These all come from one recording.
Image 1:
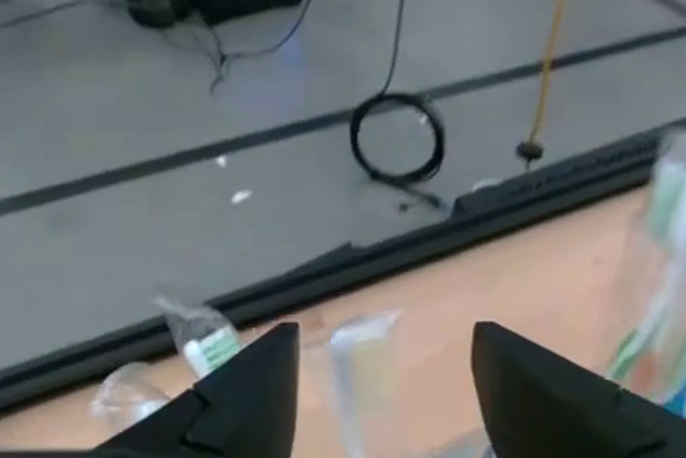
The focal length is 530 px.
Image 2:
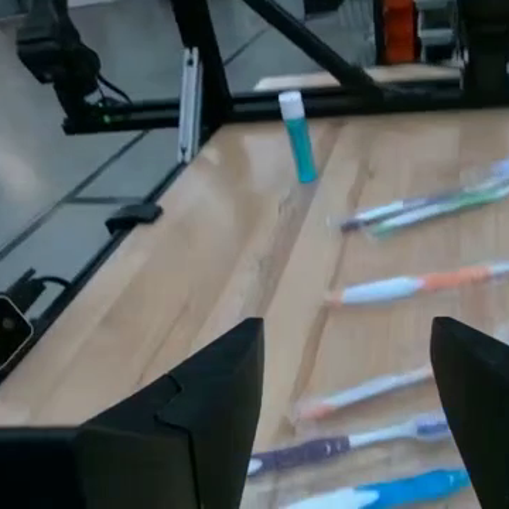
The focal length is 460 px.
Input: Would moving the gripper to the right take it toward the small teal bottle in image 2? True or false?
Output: False
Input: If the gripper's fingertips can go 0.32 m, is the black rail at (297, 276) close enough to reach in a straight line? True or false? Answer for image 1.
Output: True
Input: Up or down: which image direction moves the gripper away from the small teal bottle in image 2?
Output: Down
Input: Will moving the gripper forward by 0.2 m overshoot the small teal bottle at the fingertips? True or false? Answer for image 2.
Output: False
